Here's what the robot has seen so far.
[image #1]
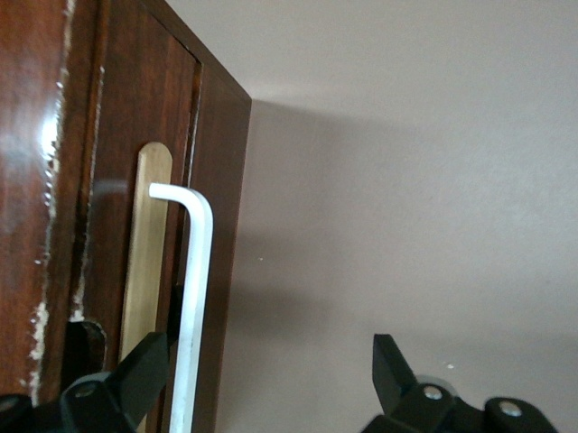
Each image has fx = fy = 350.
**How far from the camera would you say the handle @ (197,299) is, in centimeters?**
17.5 centimetres

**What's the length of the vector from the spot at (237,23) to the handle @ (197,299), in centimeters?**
27.3 centimetres

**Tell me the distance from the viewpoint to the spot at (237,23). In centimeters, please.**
32.8 centimetres

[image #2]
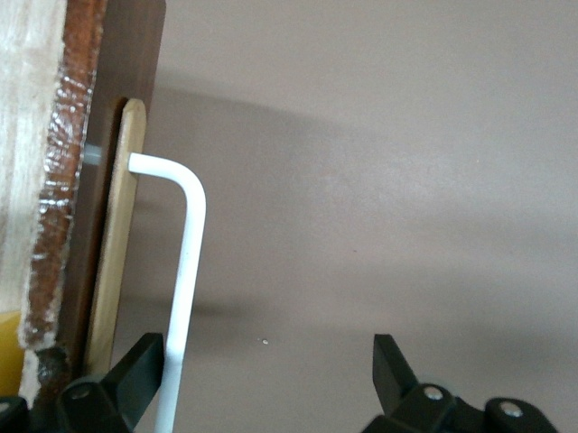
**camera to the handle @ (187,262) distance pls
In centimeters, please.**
12.8 centimetres

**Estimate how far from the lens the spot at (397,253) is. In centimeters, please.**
30.4 centimetres

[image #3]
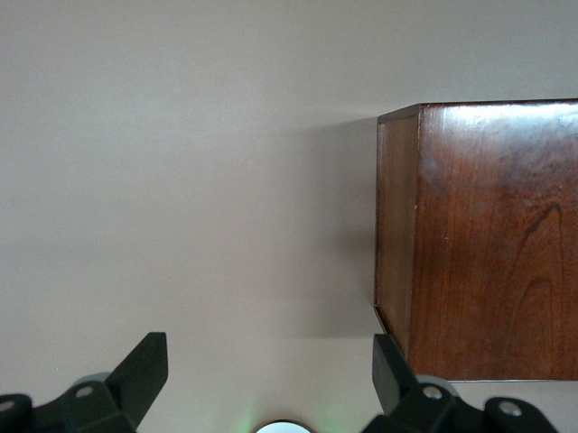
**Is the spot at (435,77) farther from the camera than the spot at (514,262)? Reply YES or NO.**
YES

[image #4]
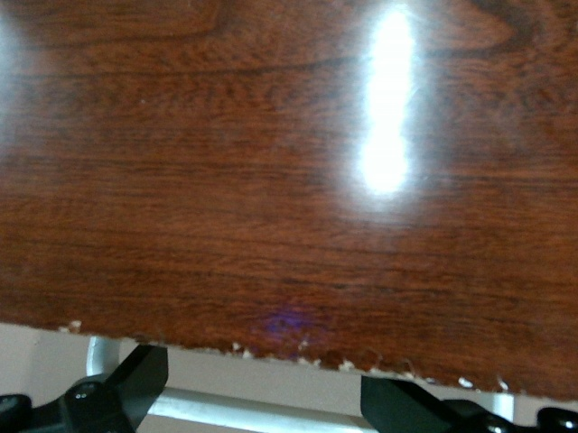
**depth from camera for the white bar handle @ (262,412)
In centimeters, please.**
14.1 centimetres

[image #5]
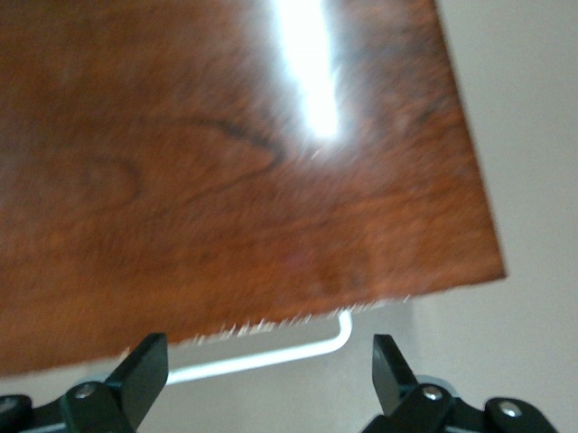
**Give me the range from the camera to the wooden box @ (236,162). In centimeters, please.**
21.2 centimetres

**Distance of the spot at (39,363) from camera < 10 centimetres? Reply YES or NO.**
NO

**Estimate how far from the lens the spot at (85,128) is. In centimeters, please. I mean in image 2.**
10.3 centimetres

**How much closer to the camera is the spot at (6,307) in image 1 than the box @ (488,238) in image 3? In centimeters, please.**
27.8 centimetres

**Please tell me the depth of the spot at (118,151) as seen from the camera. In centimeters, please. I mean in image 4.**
9.8 centimetres

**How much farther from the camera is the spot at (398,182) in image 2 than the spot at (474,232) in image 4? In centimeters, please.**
21.4 centimetres

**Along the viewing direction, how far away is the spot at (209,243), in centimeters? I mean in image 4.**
9.1 centimetres

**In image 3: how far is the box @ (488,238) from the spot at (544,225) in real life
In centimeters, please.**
6.4 centimetres

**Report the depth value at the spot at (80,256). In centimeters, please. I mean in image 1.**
13.9 centimetres

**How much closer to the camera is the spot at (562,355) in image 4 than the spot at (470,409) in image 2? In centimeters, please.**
2.5 centimetres

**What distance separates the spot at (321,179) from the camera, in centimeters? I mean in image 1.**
31.9 centimetres

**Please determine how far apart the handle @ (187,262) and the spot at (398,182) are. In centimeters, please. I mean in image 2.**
22.3 centimetres

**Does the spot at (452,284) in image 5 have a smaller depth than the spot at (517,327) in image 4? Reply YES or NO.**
NO

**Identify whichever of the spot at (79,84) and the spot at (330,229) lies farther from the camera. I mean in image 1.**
The spot at (330,229)

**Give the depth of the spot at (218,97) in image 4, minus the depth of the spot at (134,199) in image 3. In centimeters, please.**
-52.2 centimetres

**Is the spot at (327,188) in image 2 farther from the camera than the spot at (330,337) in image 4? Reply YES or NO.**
YES

